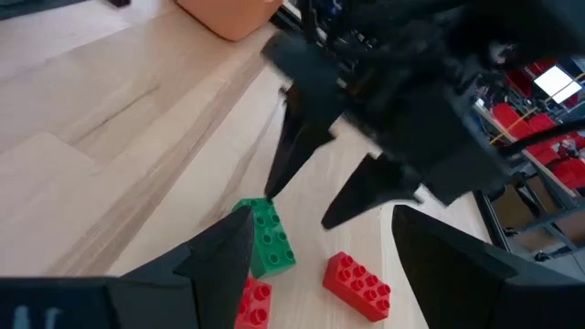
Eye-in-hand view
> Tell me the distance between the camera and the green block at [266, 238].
24.1 cm
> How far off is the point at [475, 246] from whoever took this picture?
7.2 cm
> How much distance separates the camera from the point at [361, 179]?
24.3 cm
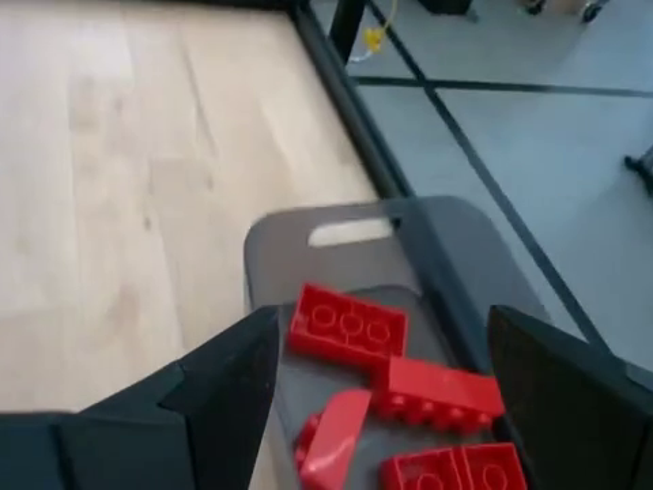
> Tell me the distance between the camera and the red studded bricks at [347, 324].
24.3 cm
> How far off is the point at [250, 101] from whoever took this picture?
36.4 cm
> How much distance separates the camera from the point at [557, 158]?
194.3 cm
